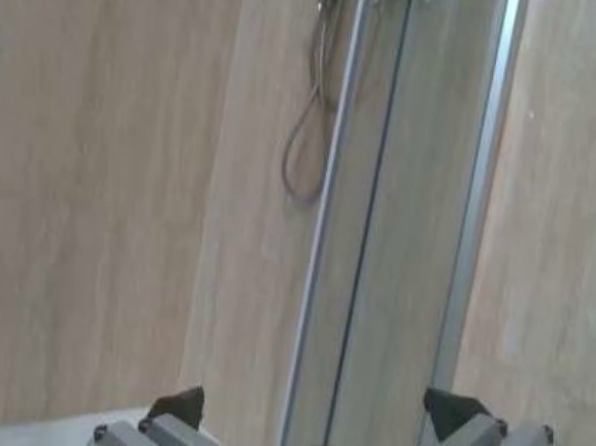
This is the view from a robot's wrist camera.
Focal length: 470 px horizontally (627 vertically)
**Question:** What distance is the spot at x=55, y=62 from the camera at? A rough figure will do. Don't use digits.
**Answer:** one hundred eleven centimetres

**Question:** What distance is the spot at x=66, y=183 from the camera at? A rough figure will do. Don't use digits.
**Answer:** one hundred seventeen centimetres

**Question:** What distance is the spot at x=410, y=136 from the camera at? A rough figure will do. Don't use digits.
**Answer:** one hundred one centimetres

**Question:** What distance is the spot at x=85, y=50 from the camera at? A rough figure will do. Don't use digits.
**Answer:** one hundred sixteen centimetres

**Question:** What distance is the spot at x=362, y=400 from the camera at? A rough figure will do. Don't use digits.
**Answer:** one hundred five centimetres

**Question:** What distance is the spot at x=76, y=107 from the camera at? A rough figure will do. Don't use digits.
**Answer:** one hundred seventeen centimetres

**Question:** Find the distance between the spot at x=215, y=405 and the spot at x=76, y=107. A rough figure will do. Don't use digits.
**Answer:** seventy-two centimetres

